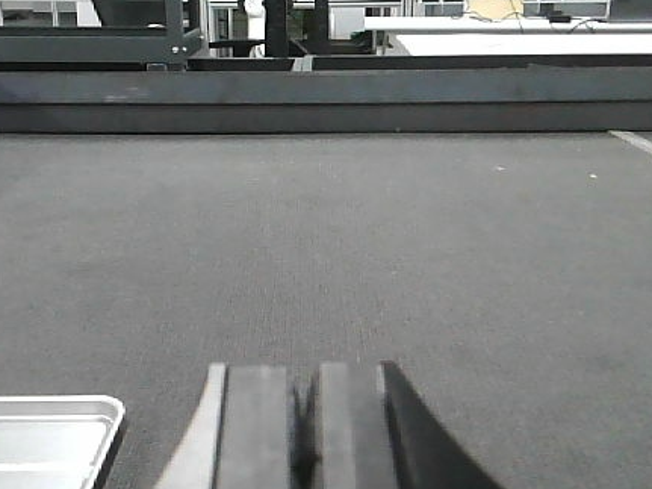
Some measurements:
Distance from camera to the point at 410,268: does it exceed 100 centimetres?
no
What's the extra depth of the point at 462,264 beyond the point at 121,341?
12.1 centimetres
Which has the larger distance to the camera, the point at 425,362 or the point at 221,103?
the point at 221,103
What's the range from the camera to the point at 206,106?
98.7 centimetres
